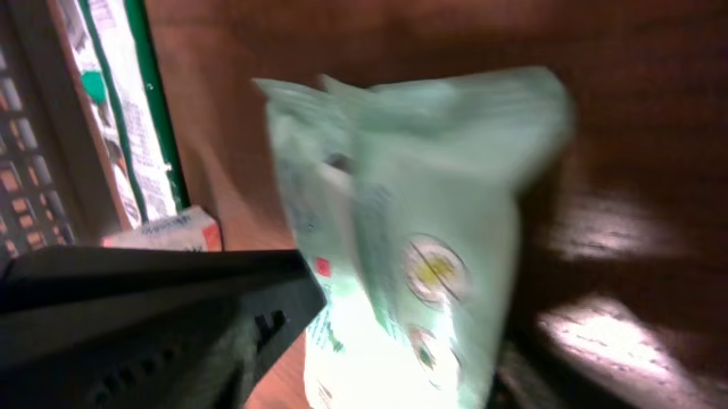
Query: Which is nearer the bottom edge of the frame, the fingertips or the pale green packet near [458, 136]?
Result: The fingertips.
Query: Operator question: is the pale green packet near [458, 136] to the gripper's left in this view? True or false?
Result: False.
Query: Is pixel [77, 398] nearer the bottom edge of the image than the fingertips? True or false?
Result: True.
